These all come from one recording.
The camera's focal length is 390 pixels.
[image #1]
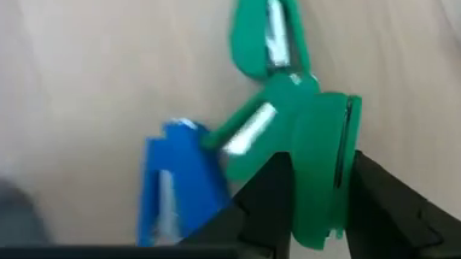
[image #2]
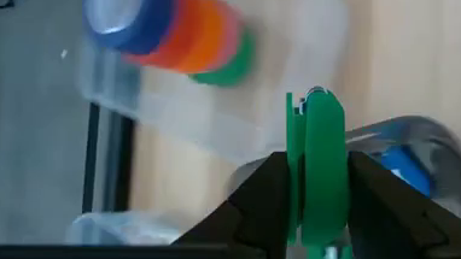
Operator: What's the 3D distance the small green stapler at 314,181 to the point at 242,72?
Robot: About 24.7 centimeters
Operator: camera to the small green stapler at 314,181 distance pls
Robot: About 8.9 centimeters
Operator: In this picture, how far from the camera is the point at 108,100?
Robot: About 41.1 centimeters
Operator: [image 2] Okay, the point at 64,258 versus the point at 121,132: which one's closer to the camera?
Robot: The point at 64,258
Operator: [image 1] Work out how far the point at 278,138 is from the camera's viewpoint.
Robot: About 11.3 centimeters
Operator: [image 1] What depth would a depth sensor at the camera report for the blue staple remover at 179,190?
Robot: About 12.2 centimeters
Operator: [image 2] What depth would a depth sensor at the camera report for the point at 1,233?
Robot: About 225.9 centimeters
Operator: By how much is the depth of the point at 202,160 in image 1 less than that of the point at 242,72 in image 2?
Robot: 20.9 centimeters
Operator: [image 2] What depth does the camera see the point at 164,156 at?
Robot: About 39.0 centimeters
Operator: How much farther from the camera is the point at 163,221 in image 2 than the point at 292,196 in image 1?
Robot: 28.7 centimeters
